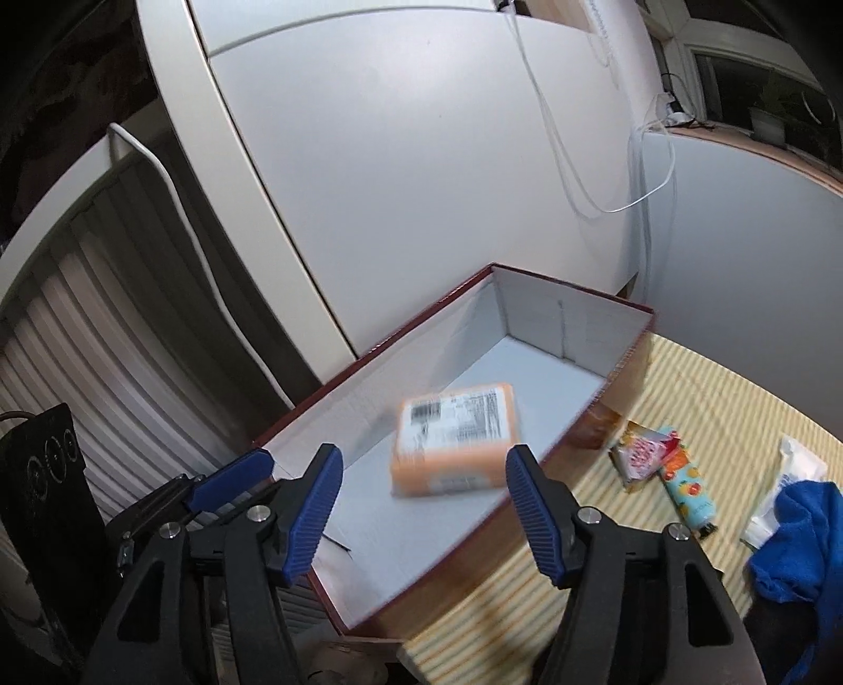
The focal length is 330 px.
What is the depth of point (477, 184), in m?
0.28
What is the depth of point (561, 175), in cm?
33.6
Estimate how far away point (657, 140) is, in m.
0.36
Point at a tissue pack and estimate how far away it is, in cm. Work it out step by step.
Position in the image: (456, 440)
Endpoints: (393, 448), (518, 433)
Size in pixels = √((518 - 393)² + (448 - 433)²) = 126 px
Actual size ≈ 10.2 cm
Distance from the camera = focal length × actual size / size in pixels = 330 × 10.2 / 126 = 26.7 cm
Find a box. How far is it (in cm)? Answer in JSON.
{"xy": [379, 353], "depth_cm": 28.9}
